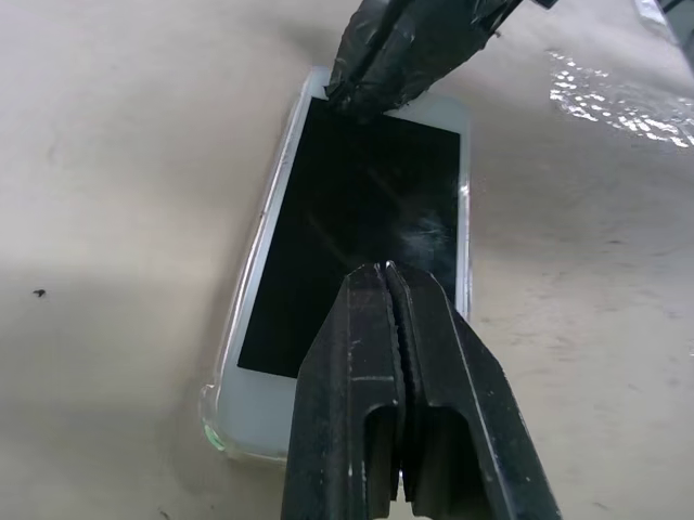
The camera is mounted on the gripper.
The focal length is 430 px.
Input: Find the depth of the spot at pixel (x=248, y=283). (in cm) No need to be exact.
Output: 11
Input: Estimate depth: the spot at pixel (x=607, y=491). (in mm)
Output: 102
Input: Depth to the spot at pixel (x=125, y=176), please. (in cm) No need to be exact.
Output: 12
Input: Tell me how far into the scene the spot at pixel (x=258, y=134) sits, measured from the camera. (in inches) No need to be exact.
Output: 6
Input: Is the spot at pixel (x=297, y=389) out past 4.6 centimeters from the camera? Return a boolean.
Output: True
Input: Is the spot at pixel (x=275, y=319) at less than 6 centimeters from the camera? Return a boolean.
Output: False
